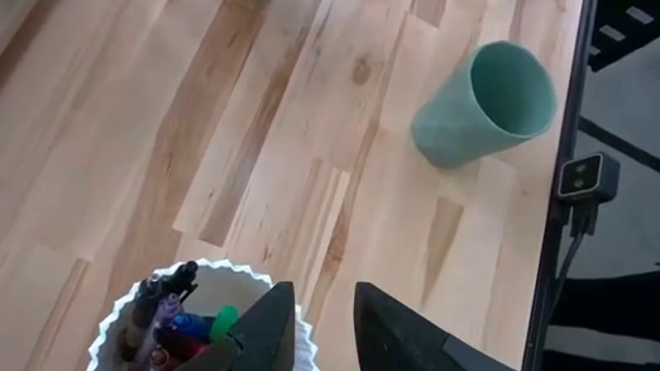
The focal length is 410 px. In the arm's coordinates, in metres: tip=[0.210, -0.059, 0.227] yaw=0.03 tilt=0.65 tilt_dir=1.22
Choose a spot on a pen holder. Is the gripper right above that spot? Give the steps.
Pen holder: at (234, 285)
Going straight down, the gripper lands at: (226, 323)
Offset right in the picture ≈ -0.009 m
Offset up in the picture ≈ 0.017 m
Picture right, in the arm's axes = (cos(yaw), sin(yaw)) = (cos(0.03), sin(0.03)) = (1.000, 0.030)
Picture up, in the arm's axes = (-sin(yaw), cos(yaw)) = (-0.030, 1.000)
Move = offset right × picture right + offset up × picture up = -0.009 × (1.000, 0.030) + 0.017 × (-0.030, 1.000) = (-0.010, 0.017) m
Target = tip + move = (0.210, -0.059) + (-0.010, 0.017) = (0.200, -0.042) m
Distance to move = √((-0.010)² + 0.017²) = 0.01972 m
Lined up (within 0.02 m)? 0.01972 < 0.02, so yes
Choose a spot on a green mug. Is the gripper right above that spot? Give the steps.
Green mug: at (476, 124)
Going straight down, the gripper lands at: (226, 323)
Offset right in the picture ≈ 0.189 m
Offset up in the picture ≈ 0.158 m
Picture right, in the arm's axes = (cos(yaw), sin(yaw)) = (cos(0.03), sin(0.03)) = (1.000, 0.030)
Picture up, in the arm's axes = (-sin(yaw), cos(yaw)) = (-0.030, 1.000)
Move = offset right × picture right + offset up × picture up = 0.189 × (1.000, 0.030) + 0.158 × (-0.030, 1.000) = (0.184, 0.164) m
Target = tip + move = (0.210, -0.059) + (0.184, 0.164) = (0.394, 0.105) m
Distance to move = √(0.184² + 0.164²) = 0.246 m
Lined up (within 0.02 m)? 0.246 ≥ 0.02, so no
